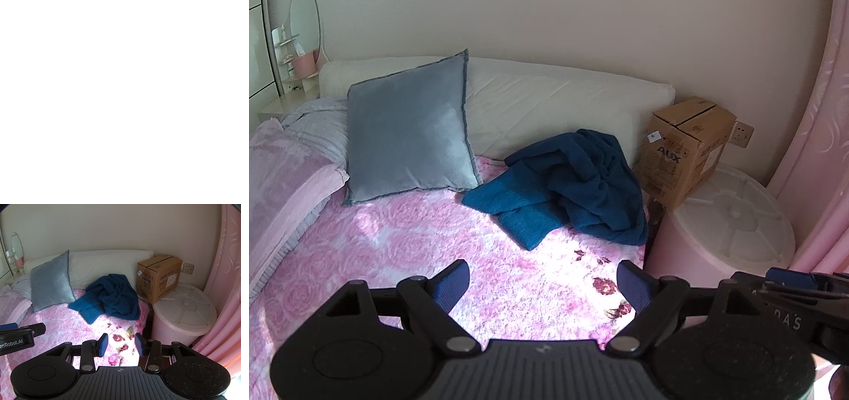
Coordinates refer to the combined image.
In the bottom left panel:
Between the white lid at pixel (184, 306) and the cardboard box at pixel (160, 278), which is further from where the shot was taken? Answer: white lid
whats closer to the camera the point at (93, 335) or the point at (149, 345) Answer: point at (149, 345)
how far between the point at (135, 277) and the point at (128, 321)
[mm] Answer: 278
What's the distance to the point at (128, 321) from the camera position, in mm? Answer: 597
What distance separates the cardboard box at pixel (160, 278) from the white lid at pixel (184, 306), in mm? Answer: 268
